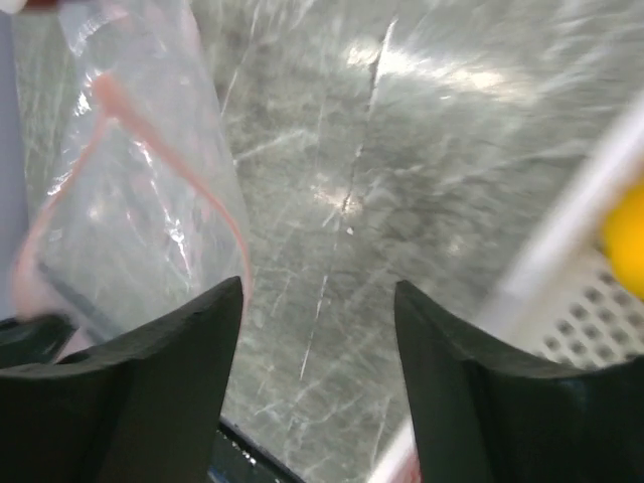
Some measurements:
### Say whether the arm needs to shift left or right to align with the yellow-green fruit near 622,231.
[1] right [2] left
1

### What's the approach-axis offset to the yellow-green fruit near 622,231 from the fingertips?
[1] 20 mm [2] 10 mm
1

